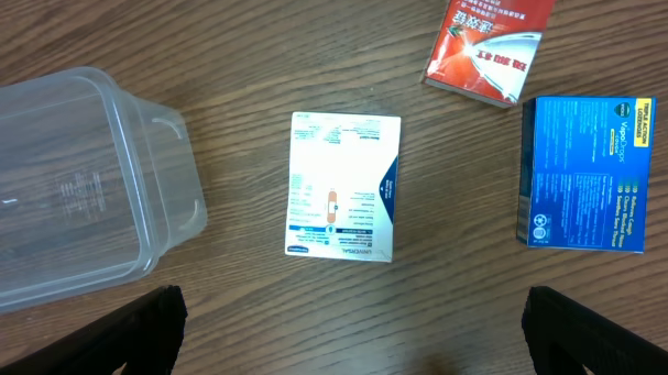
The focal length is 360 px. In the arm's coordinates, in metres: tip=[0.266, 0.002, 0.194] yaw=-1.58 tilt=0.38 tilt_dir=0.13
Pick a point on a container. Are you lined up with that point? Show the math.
Container: pixel (103, 205)
Spot straight below the gripper: (362, 210)
Gap right in the image ≈ -0.235 m
Gap up in the image ≈ -0.006 m
Image right, in the arm's axes = (cos(yaw), sin(yaw)) = (cos(-1.58), sin(-1.58)) = (-0.009, -1.000)
Image up, in the arm's axes = (-sin(yaw), cos(yaw)) = (1.000, -0.009)
Move = gap right × image right + gap up × image up = -0.235 × (-0.009, -1.000) + (-0.006) × (1.000, -0.009) = (-0.004, 0.235) m
New position = tip + move = (0.266, 0.002) + (-0.004, 0.235) = (0.262, 0.237) m
Distance to move = √((-0.004)² + 0.235²) = 0.235 m
Lined up (within 0.02 m)? 0.235 ≥ 0.02, so no
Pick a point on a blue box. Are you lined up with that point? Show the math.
Blue box: pixel (588, 133)
Spot straight below the gripper: (362, 210)
Gap right in the image ≈ 0.162 m
Gap up in the image ≈ 0.057 m
Image right, in the arm's axes = (cos(yaw), sin(yaw)) = (cos(-1.58), sin(-1.58)) = (-0.009, -1.000)
Image up, in the arm's axes = (-sin(yaw), cos(yaw)) = (1.000, -0.009)
Move = gap right × image right + gap up × image up = 0.162 × (-0.009, -1.000) + 0.057 × (1.000, -0.009) = (0.056, -0.163) m
New position = tip + move = (0.266, 0.002) + (0.056, -0.163) = (0.322, -0.161) m
Distance to move = √(0.056² + (-0.163)²) = 0.172 m
Lined up (within 0.02 m)? 0.172 ≥ 0.02, so no
